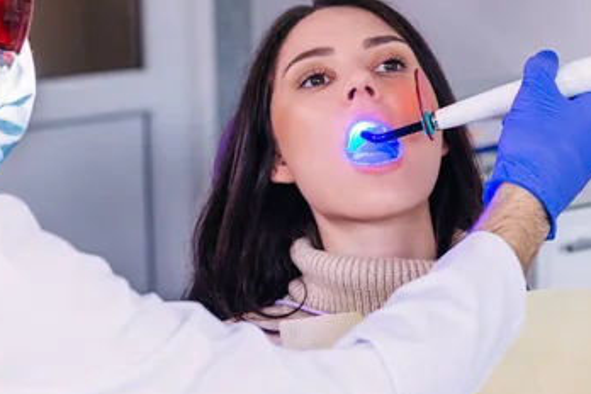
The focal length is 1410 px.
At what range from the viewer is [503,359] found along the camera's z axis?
155 centimetres

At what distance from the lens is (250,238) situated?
1.65m

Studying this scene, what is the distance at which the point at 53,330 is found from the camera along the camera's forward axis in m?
0.94

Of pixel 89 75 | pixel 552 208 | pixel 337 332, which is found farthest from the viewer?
pixel 89 75

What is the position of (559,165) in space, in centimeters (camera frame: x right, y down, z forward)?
(23, -3, 124)

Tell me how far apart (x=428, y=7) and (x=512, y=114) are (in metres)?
1.49

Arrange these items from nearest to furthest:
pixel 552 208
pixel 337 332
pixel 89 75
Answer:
pixel 552 208, pixel 337 332, pixel 89 75

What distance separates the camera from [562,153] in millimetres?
1249

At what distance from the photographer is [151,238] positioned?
3.17 meters

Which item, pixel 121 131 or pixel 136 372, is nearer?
pixel 136 372

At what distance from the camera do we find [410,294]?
109 centimetres

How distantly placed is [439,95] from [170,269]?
5.35 feet

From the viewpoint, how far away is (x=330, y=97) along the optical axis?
1.55m

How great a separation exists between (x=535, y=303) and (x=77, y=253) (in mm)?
777

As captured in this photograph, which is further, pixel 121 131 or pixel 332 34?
pixel 121 131

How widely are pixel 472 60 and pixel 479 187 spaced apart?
1.01 meters

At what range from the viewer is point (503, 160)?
1248 mm

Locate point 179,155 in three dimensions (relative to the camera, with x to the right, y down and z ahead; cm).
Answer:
(-26, -9, 316)

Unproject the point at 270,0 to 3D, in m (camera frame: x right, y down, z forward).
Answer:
(-0.06, -0.45, 3.20)

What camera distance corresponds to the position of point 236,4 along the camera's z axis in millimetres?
3224

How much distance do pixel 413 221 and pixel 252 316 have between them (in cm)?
21

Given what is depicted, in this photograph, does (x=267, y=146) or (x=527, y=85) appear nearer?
(x=527, y=85)

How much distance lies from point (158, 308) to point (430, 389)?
210 mm
